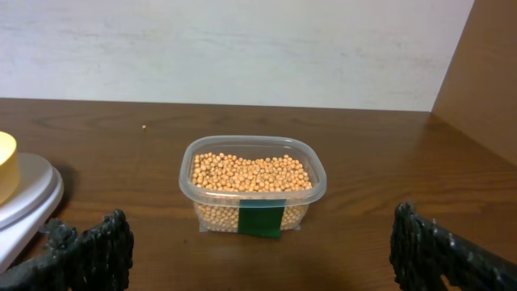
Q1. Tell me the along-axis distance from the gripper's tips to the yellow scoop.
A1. 0.155 m

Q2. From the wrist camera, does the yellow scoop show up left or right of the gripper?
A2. left

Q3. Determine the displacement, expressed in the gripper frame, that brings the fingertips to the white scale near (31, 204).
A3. 0.234 m to the left, 0.098 m down and 0.145 m forward

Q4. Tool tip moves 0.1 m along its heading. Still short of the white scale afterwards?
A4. yes

